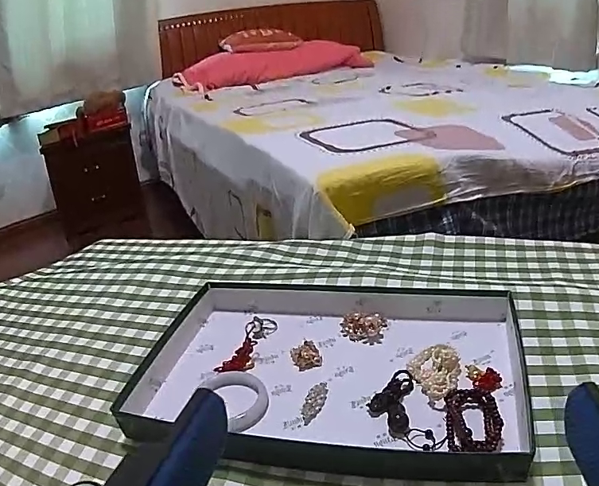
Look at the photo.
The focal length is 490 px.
Prompt: Is it more than 3 metres from the camera to the point at (46, 185)?
Response: No

Prompt: What's the camera depth reading for the point at (342, 190)?
Response: 0.73 metres

Prompt: From the camera's point of view, is the point at (482, 260) more than 1 metre away?
Response: No

Prompt: how far away is the point at (105, 204) from the camera in this shot
Response: 2.27 metres

